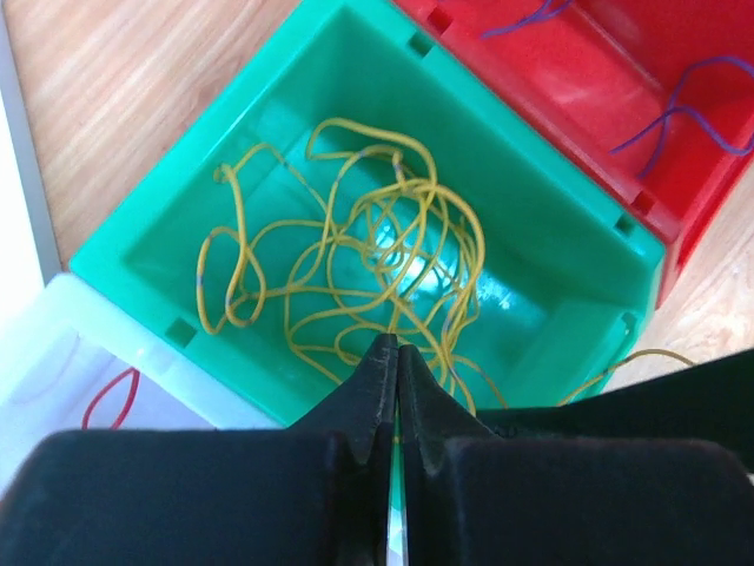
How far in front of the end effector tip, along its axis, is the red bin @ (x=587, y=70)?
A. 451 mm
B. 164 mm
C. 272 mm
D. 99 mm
B
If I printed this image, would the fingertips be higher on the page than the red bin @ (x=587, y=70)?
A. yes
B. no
B
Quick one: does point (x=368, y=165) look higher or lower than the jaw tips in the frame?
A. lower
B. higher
B
